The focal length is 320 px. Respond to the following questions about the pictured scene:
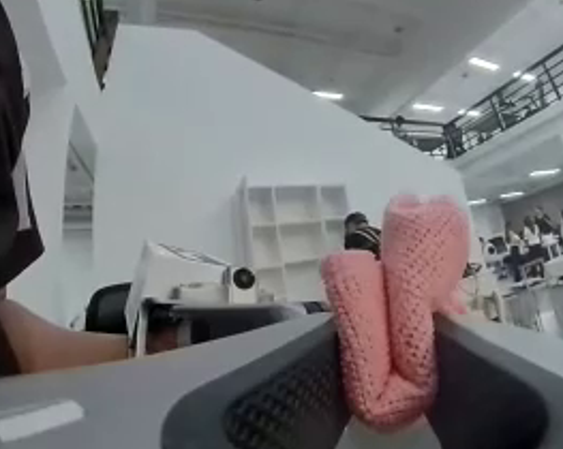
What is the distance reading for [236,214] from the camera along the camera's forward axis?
2.87 m

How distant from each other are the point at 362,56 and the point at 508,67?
146.21 inches

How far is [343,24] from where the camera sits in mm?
5362

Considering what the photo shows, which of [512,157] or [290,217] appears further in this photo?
[512,157]

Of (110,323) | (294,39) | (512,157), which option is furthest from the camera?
(294,39)

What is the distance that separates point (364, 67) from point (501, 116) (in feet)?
10.94

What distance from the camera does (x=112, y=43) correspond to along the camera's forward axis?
2.84 meters

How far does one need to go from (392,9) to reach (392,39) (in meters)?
0.83

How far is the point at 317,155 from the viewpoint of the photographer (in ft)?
10.35

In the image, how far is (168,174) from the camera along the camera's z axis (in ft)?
9.11

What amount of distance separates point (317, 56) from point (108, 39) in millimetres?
4545

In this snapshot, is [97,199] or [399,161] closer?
[97,199]

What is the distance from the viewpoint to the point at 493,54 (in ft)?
17.77

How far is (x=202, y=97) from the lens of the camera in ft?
9.67

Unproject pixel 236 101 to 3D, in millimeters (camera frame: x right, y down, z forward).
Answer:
(-468, -1143, 3028)

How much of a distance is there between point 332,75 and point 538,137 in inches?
184.30

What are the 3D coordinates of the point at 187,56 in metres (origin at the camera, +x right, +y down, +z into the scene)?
(-0.991, -1.560, 2.962)

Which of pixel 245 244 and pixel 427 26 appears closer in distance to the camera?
pixel 245 244

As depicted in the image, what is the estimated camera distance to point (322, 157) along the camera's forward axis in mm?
3174

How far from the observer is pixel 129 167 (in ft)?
8.88

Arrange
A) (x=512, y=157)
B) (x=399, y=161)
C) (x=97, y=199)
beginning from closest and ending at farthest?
1. (x=97, y=199)
2. (x=399, y=161)
3. (x=512, y=157)

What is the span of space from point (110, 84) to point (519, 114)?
241.55 inches

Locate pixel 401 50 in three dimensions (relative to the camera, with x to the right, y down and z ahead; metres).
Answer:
(2.478, -3.807, 6.048)
